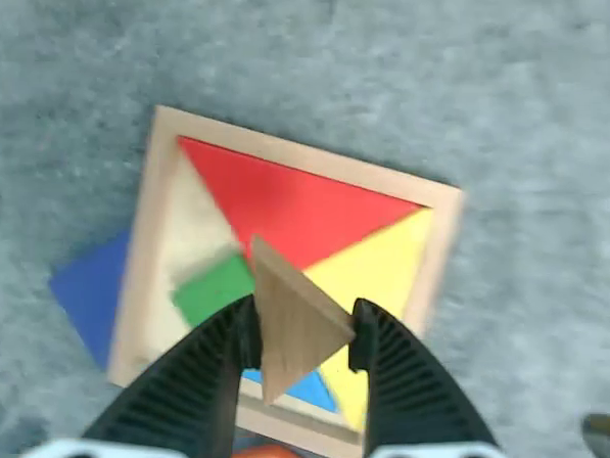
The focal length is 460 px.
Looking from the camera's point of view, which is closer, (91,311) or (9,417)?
(91,311)

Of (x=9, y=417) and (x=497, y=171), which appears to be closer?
(x=497, y=171)

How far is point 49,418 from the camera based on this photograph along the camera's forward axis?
0.226 m

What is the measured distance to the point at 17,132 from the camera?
0.204 meters

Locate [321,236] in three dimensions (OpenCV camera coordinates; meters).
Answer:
(0.006, 0.003, 0.180)

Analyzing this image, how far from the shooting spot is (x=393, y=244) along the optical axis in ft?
0.575

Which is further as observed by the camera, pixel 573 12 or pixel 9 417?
pixel 9 417

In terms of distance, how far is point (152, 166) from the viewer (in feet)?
0.628

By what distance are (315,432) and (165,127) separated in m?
0.140

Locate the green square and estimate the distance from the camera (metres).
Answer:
[213, 284], 0.192 metres

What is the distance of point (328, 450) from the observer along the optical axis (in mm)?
194

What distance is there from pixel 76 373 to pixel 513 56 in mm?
231

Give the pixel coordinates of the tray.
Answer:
[307,156]

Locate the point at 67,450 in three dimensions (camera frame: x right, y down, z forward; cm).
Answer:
(-3.8, 3.5, 7.4)

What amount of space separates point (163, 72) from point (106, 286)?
0.312ft

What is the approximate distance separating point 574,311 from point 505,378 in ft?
0.123

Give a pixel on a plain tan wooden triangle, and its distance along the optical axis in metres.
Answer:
(291, 332), 0.115 metres

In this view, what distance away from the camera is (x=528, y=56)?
0.166m

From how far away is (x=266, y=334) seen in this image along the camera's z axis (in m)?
0.118

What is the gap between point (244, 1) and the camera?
7.05 inches
